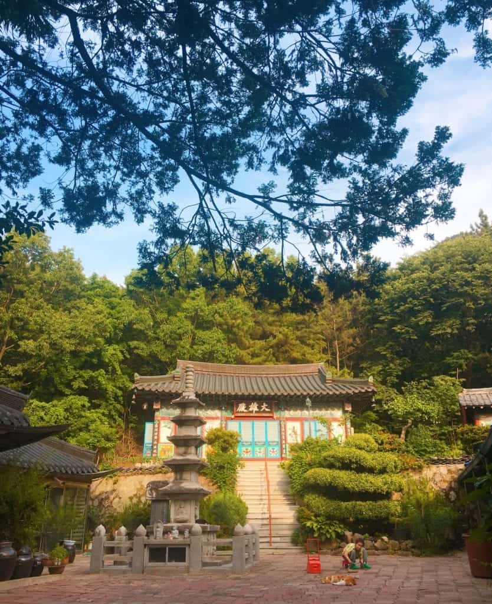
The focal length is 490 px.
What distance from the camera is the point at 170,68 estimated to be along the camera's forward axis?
20.3 ft

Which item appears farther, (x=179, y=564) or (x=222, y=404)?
(x=222, y=404)

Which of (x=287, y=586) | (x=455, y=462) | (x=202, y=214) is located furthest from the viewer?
(x=455, y=462)

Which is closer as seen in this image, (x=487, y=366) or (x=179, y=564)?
(x=179, y=564)

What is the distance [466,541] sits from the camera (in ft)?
29.5

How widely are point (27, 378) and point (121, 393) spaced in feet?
15.9

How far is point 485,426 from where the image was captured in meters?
20.4

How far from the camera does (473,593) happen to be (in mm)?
6816

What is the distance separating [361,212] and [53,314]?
20489 millimetres

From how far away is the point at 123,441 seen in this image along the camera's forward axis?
26.8m

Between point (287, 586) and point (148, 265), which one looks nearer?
point (148, 265)

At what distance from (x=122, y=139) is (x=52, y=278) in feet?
67.1

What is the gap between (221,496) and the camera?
16672 mm

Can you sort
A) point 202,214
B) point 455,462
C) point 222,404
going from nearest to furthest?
point 202,214 → point 455,462 → point 222,404

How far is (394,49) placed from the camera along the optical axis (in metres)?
5.45

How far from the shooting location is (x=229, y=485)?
62.5ft

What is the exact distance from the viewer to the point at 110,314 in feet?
93.5

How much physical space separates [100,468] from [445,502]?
13.7 metres

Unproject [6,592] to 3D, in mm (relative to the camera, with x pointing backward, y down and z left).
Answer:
(-7480, 4432, 3649)

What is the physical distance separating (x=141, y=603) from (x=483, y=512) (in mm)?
4467

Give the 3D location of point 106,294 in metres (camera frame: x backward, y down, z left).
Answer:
(-29.89, -0.49, 8.50)

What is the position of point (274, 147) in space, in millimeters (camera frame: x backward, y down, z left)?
(-6555, -2070, -375)

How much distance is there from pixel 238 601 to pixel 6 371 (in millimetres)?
20508
